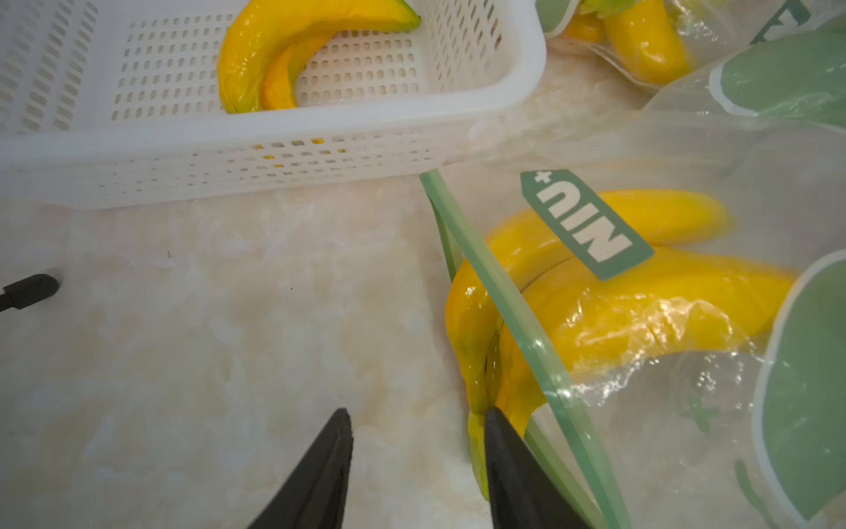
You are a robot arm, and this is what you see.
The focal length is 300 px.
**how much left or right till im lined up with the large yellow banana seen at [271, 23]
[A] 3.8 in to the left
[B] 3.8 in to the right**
A

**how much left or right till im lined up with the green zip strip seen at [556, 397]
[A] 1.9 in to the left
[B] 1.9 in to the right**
B

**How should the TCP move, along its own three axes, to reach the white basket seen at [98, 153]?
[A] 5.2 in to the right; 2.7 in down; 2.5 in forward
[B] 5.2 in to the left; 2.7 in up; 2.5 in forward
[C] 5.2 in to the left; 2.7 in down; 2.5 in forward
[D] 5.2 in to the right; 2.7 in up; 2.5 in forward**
B

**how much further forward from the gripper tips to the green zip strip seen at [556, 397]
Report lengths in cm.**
0.9 cm

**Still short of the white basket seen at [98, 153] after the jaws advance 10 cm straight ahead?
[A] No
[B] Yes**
A

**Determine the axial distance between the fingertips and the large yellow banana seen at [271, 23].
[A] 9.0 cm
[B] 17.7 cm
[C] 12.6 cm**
B

